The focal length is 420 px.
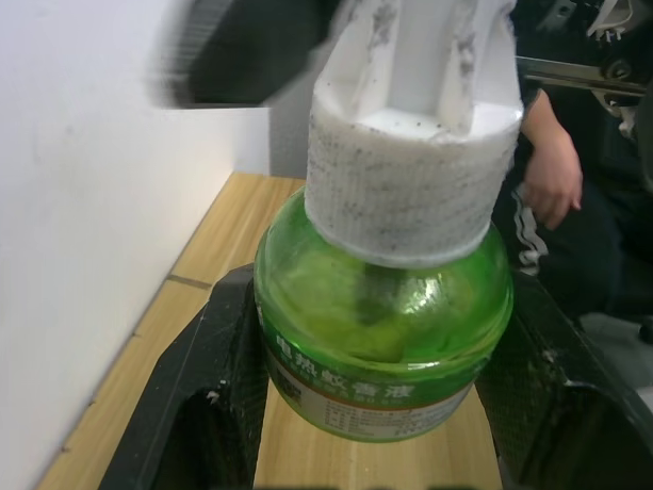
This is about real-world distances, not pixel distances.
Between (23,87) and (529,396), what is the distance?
0.268 m

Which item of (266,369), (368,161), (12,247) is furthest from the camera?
(12,247)

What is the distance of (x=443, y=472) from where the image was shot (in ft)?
0.923

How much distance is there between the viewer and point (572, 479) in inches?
2.39

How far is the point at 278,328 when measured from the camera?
0.207 feet

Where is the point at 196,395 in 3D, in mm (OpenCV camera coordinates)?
(-18, 20, 58)

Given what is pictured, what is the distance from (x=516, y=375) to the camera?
0.067 meters

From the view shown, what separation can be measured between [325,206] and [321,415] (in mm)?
35

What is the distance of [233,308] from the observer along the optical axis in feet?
0.229

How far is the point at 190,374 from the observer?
0.198 feet

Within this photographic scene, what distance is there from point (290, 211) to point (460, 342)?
0.105 feet

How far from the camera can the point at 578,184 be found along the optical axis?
65.2cm

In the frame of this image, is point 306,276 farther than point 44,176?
No

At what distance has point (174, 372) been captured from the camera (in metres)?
0.061

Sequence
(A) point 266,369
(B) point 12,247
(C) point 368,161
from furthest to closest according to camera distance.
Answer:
1. (B) point 12,247
2. (A) point 266,369
3. (C) point 368,161

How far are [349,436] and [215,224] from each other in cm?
44.4

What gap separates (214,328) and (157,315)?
342 millimetres

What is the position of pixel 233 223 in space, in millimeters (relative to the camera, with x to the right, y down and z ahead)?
(-108, -26, 494)

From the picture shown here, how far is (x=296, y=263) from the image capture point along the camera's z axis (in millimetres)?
61

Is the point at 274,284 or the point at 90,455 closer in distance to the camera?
the point at 274,284

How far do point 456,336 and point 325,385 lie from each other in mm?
20

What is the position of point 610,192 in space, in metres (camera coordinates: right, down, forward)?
(0.552, -0.102, 0.808)
